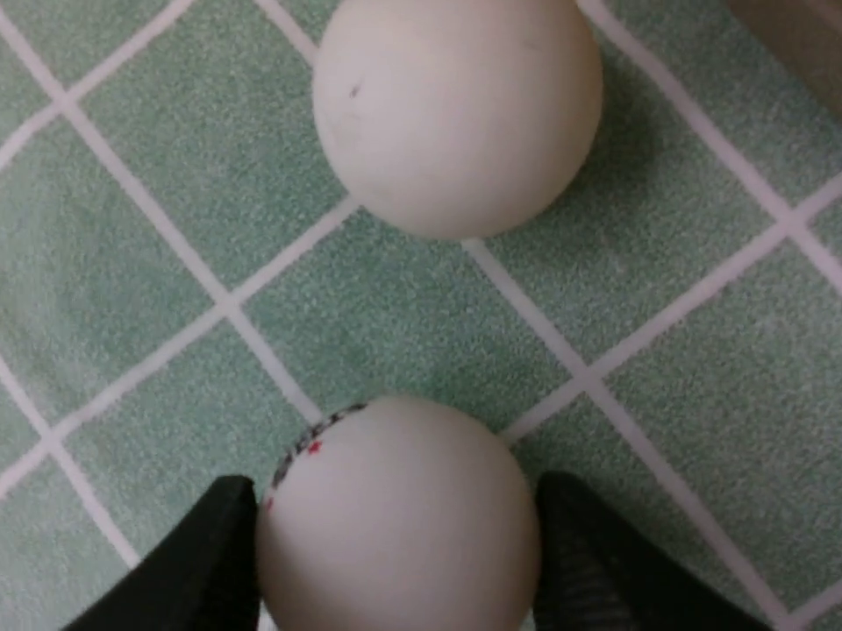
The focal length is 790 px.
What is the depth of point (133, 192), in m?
0.147
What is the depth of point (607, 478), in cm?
12.9
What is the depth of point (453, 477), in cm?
9.8
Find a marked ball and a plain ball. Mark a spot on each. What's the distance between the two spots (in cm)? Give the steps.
Marked ball: at (399, 517), depth ≈ 9.4 cm
Plain ball: at (457, 113), depth ≈ 10.0 cm
Difference in the image plane ≈ 5.0 cm
Depth difference = 10.0 − 9.4 = 0.6 cm
Total distance = √(difference in the image plane² + depth difference²) = √(5.0² + 0.6²) = 5.0 cm
